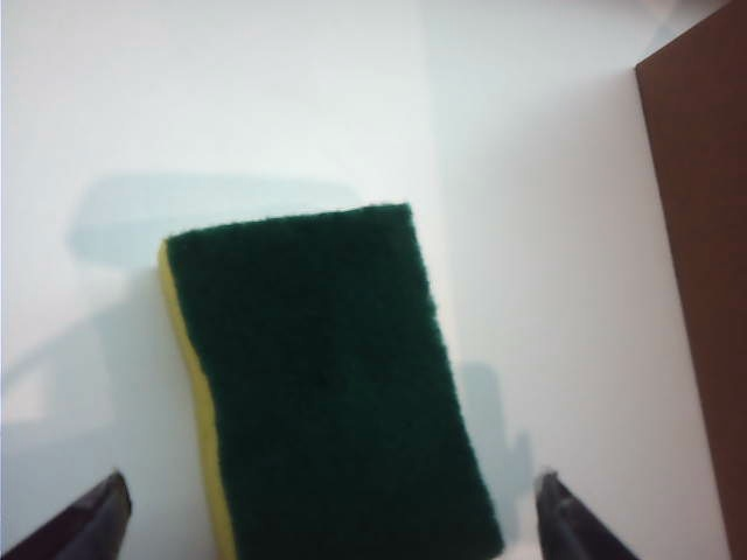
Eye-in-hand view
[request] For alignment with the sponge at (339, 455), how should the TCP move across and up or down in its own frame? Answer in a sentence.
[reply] To line the gripper up with the sponge at (339, 455) in its own frame, it should move 0.2 centimetres left and 2.3 centimetres down.
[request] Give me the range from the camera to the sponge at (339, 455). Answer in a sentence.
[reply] The estimated depth of the sponge from the camera is 13.3 centimetres.
